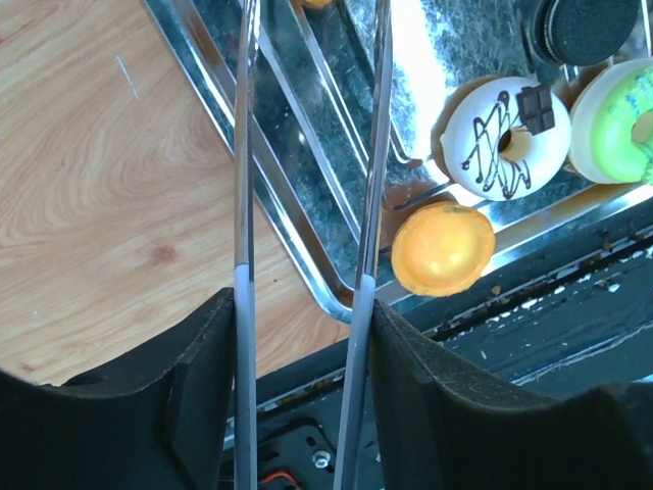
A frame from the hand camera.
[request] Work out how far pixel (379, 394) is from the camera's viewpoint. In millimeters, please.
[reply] 118 millimeters
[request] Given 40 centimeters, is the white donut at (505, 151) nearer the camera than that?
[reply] yep
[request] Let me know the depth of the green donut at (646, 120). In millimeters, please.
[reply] 254 millimeters
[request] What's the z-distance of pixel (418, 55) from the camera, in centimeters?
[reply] 24.4 centimeters
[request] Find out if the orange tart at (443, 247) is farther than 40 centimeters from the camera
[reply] nope
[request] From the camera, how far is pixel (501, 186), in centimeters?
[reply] 24.8 centimeters
